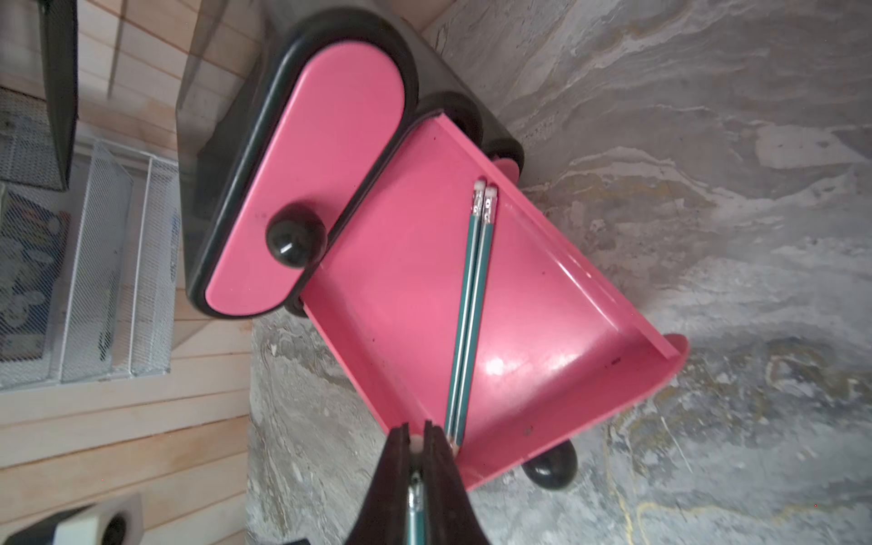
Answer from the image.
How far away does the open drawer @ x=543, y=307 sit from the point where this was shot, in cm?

About 17.7 cm

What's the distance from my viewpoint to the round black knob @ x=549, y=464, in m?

About 0.162 m

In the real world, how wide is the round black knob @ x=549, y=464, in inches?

About 1.0 in

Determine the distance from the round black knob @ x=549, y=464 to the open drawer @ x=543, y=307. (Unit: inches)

About 3.1 in

